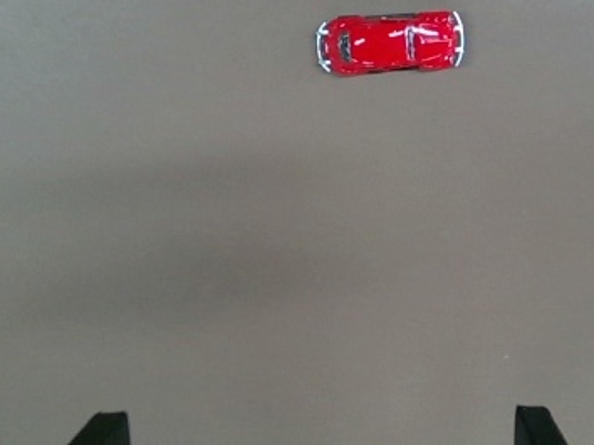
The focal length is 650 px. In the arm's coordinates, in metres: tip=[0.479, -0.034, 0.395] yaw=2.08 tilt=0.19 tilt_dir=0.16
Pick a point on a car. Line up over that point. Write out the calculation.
Car: pixel (423, 41)
Where the gripper would land: (385, 125)
Gap right in the image ≈ 0.033 m
Gap up in the image ≈ 0.071 m
Image right, in the arm's axes = (cos(yaw), sin(yaw)) = (cos(2.08), sin(2.08)) = (-0.487, 0.873)
Image up, in the arm's axes = (-sin(yaw), cos(yaw)) = (-0.873, -0.487)
Move = gap right × image right + gap up × image up = 0.033 × (-0.487, 0.873) + 0.071 × (-0.873, -0.487) = (-0.078, -0.006) m
Goal = tip + move = (0.479, -0.034) + (-0.078, -0.006) = (0.401, -0.040) m
Length of the move = √((-0.078)² + (-0.006)²) = 0.078 m
Lined up before moving (within 0.02 m)? 0.078 ≥ 0.02, so no
